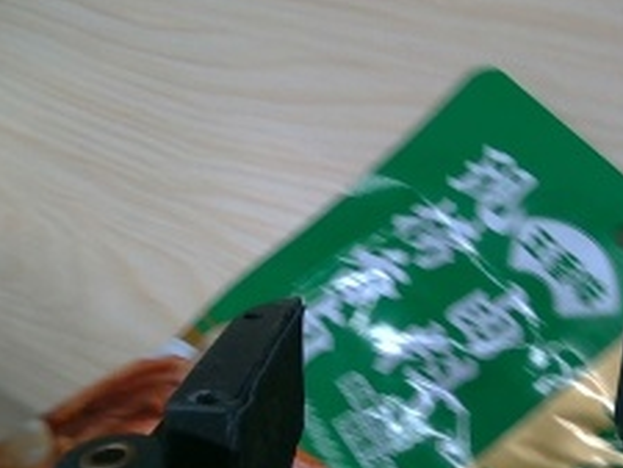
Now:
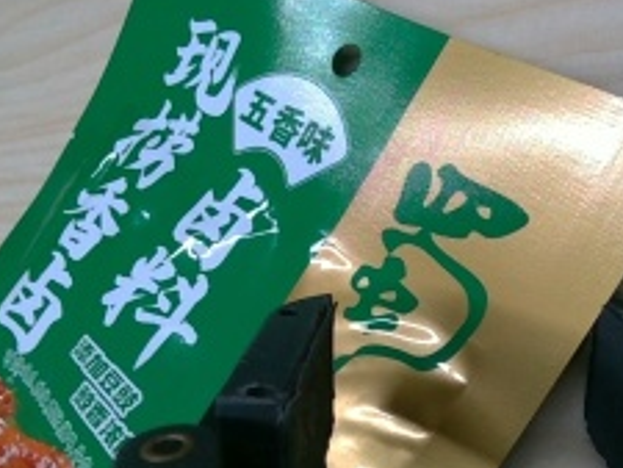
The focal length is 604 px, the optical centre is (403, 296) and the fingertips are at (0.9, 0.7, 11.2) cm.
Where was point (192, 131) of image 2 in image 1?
[473, 237]
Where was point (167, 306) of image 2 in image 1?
[438, 374]
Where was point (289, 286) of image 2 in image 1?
[550, 396]
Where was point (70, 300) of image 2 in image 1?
[342, 338]
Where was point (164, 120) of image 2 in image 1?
[445, 216]
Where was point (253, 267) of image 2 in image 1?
[520, 369]
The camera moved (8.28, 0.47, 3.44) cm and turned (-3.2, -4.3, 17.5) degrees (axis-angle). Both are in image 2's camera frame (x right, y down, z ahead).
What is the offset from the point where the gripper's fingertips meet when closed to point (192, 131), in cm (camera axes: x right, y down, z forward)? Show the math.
Match in image 1: (473, 237)
Lens distortion: small
Corrected for the turn = (473, 237) rotated by (3.2, 4.3, -17.5) degrees = (493, 177)
Parallax in x = 493 - 192 = 301 px
Pixels from centre = 493 - 403 = 90 px
Depth = (focal length · move right - pixels from centre · move ahead) / parallax = (604 · 8.28 - 90 · 3.44) / 301 = (5001.12 - 309.6) / 301 = 4691.52 / 301 = 15.6 cm
Right of the camera = (x - centre x) · depth / focal length = (192 - 403) · 15.6 / 604 = -5.4 cm
Down from the camera = (y - centre y) · depth / focal length = (131 - 296) · 15.6 / 604 = -4.3 cm
Offset = (right, down, depth) - fingertips = (-5.4, -4.3, 15.6) - (0.9, 0.7, 11.2) = (-6.3, -5.0, 4.4) cm
Between the fingers? no
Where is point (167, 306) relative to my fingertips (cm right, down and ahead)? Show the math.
Match in image 1: (438, 374)
Lens distortion: small
Corrected for the turn = (438, 374) rotated by (3.2, 4.3, -17.5) degrees = (500, 320)
Parallax in x = 500 - 167 = 333 px
Pixels from centre = 500 - 403 = 97 px
Depth = (focal length · move right - pixels from centre · move ahead) / parallax = (604 · 8.28 - 97 · 3.44) / 333 = (5001.12 - 333.68) / 333 = 4667.44 / 333 = 14.0 cm
Right of the camera = (x - centre x) · depth / focal length = (167 - 403) · 14.0 / 604 = -5.5 cm
Down from the camera = (y - centre y) · depth / focal length = (306 - 296) · 14.0 / 604 = 0.2 cm
Offset = (right, down, depth) - fingertips = (-5.5, 0.2, 14.0) - (0.9, 0.7, 11.2) = (-6.4, -0.5, 2.8) cm
Between the fingers? no
